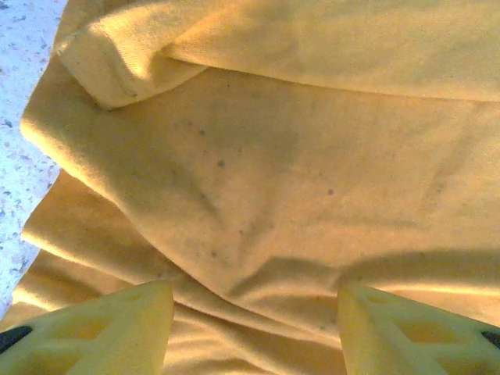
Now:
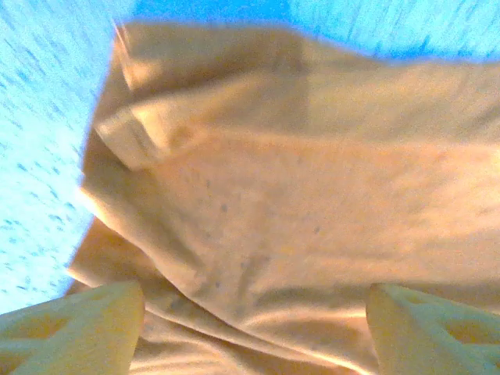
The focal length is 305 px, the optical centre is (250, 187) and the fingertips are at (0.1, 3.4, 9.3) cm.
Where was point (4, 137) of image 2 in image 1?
out of view
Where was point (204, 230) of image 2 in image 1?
[197, 189]
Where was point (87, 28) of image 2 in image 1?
out of view
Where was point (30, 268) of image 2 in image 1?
out of view
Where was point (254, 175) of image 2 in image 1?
[258, 123]
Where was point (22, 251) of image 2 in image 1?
out of view
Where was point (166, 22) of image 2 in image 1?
out of view
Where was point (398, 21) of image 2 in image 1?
out of view
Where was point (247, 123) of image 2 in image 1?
[249, 55]
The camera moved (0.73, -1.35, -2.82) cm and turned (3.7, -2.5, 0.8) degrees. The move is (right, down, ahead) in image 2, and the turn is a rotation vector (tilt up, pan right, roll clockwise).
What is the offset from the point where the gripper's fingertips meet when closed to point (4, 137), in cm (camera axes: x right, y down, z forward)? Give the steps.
Match in image 1: out of view, so can't triangulate
Depth by eye ~ 15.6 cm
Right of the camera = (x - centre x) * depth / focal length = (4 - 250) * 15.6 / 305 = -12.6 cm
Down from the camera = (y - centre y) * depth / focal length = (137 - 187) * 15.6 / 305 = -2.6 cm
From the fingertips = (right, down, depth) - fingertips = (-12.6, -2.6, 15.6) - (0.1, 3.4, 9.3) = (-12.7, -6.0, 6.3) cm
Between the fingers? no
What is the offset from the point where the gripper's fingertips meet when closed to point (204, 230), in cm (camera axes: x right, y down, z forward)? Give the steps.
Match in image 1: (197, 189)
Lens distortion: small
With the camera's turn undone = (197, 189) rotated by (-3.7, 2.5, -0.8) degrees = (211, 209)
Parallax in y = 209 - 230 = -21 px
Pixels from centre = 209 - 187 = 22 px
Depth = (focal length * move down - pixels from centre * move ahead) / parallax = (305 * (-1.35) - 22 * (-2.82)) / (-21) = (-411.75 - (-62.04)) / (-21) = -349.71 / (-21) = 16.7 cm
Right of the camera = (x - centre x) * depth / focal length = (204 - 250) * 16.7 / 305 = -2.5 cm
Down from the camera = (y - centre y) * depth / focal length = (230 - 187) * 16.7 / 305 = 2.4 cm
From the fingertips = (right, down, depth) - fingertips = (-2.5, 2.4, 16.7) - (0.1, 3.4, 9.3) = (-2.6, -1.0, 7.4) cm
Between the fingers? no
